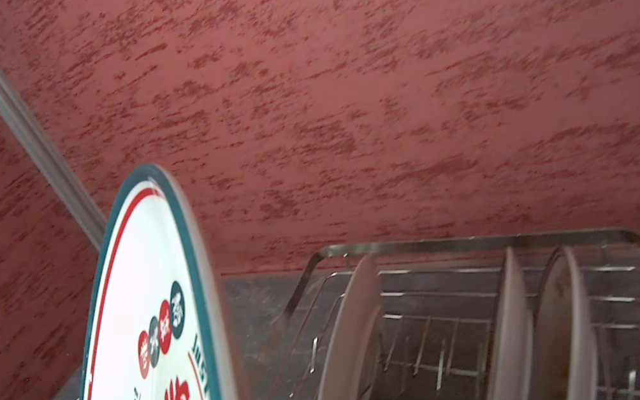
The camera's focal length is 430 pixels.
point (581, 97) further from lens than point (320, 104)
Write 1 for yes and 0 for no.
0
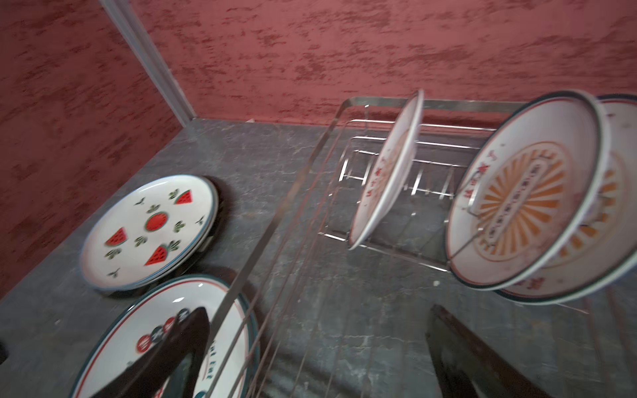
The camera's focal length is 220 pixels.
point (447, 333) further from lens than point (306, 249)
Write 1 for yes and 0 for no.
0
